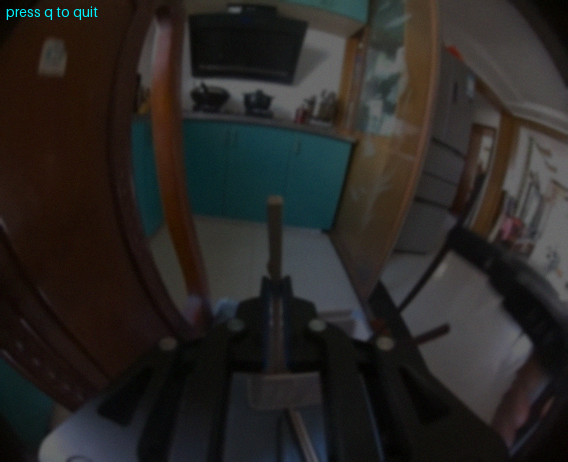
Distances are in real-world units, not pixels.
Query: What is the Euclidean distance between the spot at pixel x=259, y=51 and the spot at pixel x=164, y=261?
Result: Approximately 1696 mm.
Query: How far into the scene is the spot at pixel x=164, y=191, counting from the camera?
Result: Approximately 252 mm.
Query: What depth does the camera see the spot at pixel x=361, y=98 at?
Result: Approximately 1352 mm.
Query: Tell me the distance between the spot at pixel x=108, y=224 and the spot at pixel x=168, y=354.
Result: Approximately 128 mm.
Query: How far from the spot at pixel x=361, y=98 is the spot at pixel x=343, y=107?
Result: Approximately 342 mm.
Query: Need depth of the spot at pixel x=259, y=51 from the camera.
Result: Approximately 1319 mm.
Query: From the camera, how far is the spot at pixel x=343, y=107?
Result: Approximately 1678 mm.
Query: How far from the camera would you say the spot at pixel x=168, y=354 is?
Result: Approximately 60 mm.
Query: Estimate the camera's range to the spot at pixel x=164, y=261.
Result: Approximately 1156 mm.
